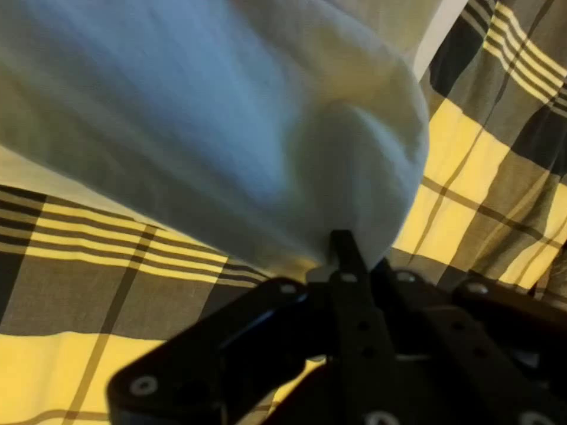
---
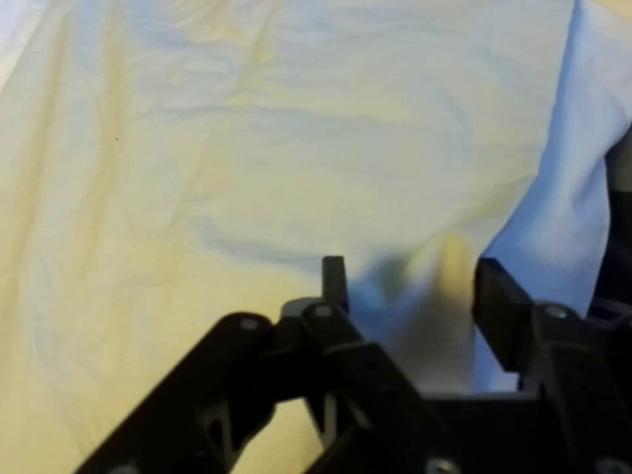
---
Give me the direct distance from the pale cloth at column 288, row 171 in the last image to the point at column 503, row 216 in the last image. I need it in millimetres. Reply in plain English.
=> The segment joining the pale cloth at column 288, row 171 in the last image and the point at column 503, row 216 in the last image has a length of 95 millimeters.
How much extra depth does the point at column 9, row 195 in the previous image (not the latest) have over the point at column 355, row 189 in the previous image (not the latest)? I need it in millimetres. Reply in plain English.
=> Depth-wise, the point at column 9, row 195 in the previous image (not the latest) exceeds the point at column 355, row 189 in the previous image (not the latest) by 83 millimeters.
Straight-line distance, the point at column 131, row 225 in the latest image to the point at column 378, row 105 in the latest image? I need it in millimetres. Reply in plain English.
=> The distance of the point at column 131, row 225 in the latest image from the point at column 378, row 105 in the latest image is about 135 millimeters.
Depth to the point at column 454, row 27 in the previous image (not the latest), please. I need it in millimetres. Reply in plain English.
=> The z-distance from the camera to the point at column 454, row 27 in the previous image (not the latest) is 390 millimeters.
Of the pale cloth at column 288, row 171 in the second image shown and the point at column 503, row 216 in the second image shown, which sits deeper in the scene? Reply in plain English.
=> Comparing the point at column 503, row 216 in the second image shown and the pale cloth at column 288, row 171 in the second image shown, the more distant object is the pale cloth at column 288, row 171 in the second image shown.
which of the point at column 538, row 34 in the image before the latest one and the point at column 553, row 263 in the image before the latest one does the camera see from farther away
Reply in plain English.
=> Of the point at column 538, row 34 in the image before the latest one and the point at column 553, row 263 in the image before the latest one, the more distant from the viewpoint is the point at column 553, row 263 in the image before the latest one.
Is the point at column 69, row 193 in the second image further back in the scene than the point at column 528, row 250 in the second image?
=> Yes
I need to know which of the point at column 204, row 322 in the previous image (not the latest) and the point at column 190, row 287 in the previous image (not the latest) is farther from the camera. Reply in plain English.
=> Between the point at column 204, row 322 in the previous image (not the latest) and the point at column 190, row 287 in the previous image (not the latest), the object deeper in the scene is the point at column 190, row 287 in the previous image (not the latest).
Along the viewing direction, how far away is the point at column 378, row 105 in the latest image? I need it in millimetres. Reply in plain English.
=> The distance from the camera to the point at column 378, row 105 in the latest image comes out to 230 millimeters.
